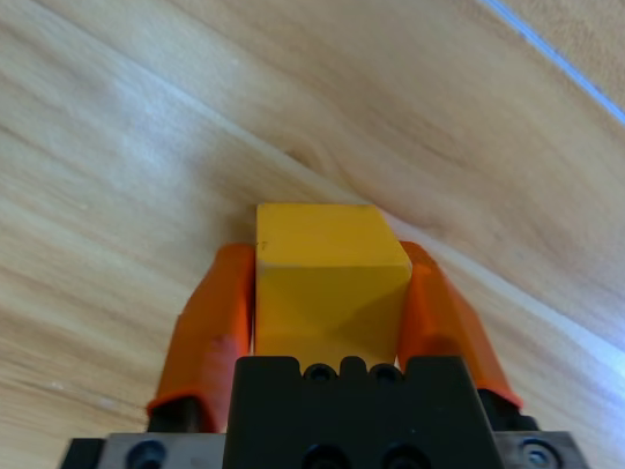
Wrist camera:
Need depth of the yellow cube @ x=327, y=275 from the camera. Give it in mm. 116 mm
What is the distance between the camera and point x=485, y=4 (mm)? 125 mm
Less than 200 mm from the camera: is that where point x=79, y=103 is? yes
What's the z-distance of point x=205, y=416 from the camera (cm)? 8.7 cm
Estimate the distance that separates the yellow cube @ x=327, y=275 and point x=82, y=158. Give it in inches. 3.1 in
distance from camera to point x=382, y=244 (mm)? 124 mm
